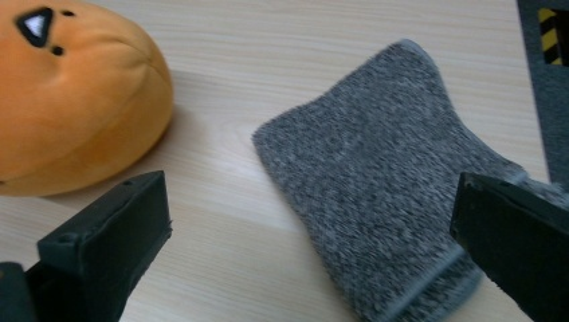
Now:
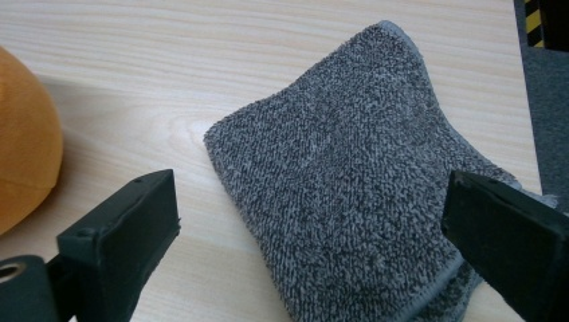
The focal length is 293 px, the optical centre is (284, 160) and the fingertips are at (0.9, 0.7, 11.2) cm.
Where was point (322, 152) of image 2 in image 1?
[353, 148]
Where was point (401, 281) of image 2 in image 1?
[425, 248]
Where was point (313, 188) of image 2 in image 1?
[347, 176]
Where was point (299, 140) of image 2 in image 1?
[334, 137]
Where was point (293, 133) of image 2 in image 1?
[328, 132]
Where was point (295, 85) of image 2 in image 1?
[329, 93]
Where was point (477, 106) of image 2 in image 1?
[488, 111]
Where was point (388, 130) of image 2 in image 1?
[410, 127]
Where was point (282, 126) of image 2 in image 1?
[319, 127]
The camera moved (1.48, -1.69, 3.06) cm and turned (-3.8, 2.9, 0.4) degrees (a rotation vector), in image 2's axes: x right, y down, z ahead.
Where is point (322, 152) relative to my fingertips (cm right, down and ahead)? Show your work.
Same point in image 1: (353, 148)
Lens distortion: small
Without the rotation = (353, 148) rotated by (3.8, -2.9, -0.4) degrees = (338, 128)
Disparity in y = 128 - 152 = -24 px
Pixels from centre = 128 - 160 = -32 px
Depth = (focal length * move down - pixels from centre * move ahead) / disparity = (293 * (-1.69) - (-32) * 3.06) / (-24) = (-495.17 - (-97.92)) / (-24) = -397.25 / (-24) = 16.6 cm
Right of the camera = (x - centre x) * depth / focal length = (322 - 284) * 16.6 / 293 = 2.2 cm
Down from the camera = (y - centre y) * depth / focal length = (152 - 160) * 16.6 / 293 = -0.5 cm
From the fingertips = (right, down, depth) - fingertips = (2.2, -0.5, 16.6) - (0.9, 0.7, 11.2) = (1.3, -1.2, 5.4) cm
Between the fingers? no
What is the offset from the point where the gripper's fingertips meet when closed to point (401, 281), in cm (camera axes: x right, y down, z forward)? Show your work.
Same point in image 1: (425, 248)
Lens distortion: small
Without the rotation = (425, 248) rotated by (3.8, -2.9, -0.4) degrees = (405, 225)
Disparity in y = 225 - 281 = -56 px
Pixels from centre = 225 - 160 = 65 px
Depth = (focal length * move down - pixels from centre * move ahead) / disparity = (293 * (-1.69) - 65 * 3.06) / (-56) = (-495.17 - 198.9) / (-56) = -694.07 / (-56) = 12.4 cm
Right of the camera = (x - centre x) * depth / focal length = (401 - 284) * 12.4 / 293 = 5.0 cm
Down from the camera = (y - centre y) * depth / focal length = (281 - 160) * 12.4 / 293 = 5.1 cm
From the fingertips = (right, down, depth) - fingertips = (5.0, 5.1, 12.4) - (0.9, 0.7, 11.2) = (4.1, 4.4, 1.2) cm
Between the fingers? no
